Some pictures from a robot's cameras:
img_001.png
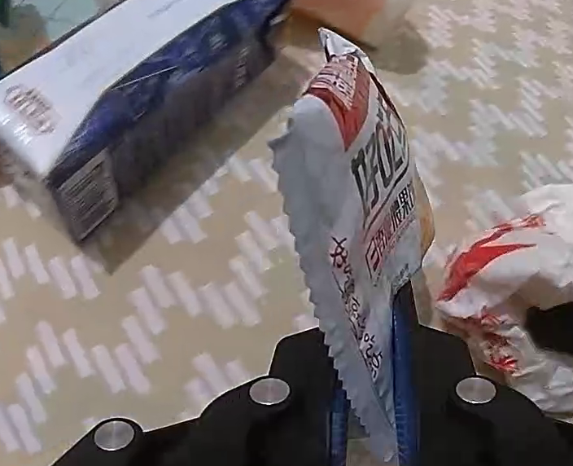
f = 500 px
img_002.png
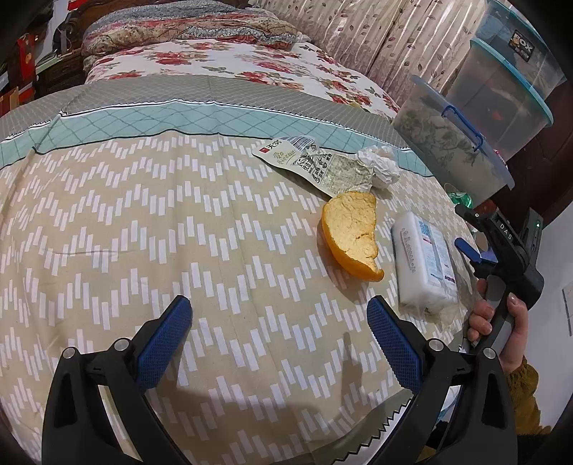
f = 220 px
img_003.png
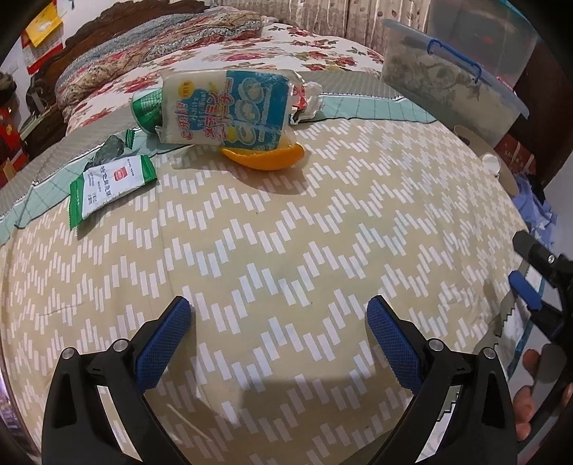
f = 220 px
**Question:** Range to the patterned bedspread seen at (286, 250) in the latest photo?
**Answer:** ~13.9 centimetres

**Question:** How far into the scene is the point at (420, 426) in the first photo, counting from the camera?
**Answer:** ~7.4 centimetres

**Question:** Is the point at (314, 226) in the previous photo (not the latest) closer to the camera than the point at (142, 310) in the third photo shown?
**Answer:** no

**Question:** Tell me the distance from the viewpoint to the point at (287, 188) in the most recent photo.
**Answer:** ~16.7 centimetres

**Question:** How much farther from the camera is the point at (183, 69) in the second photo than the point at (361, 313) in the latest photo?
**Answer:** 34.3 centimetres

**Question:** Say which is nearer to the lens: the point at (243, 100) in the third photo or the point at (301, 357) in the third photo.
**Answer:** the point at (301, 357) in the third photo

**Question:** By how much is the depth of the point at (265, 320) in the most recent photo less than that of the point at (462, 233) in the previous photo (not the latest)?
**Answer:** 20.8 centimetres

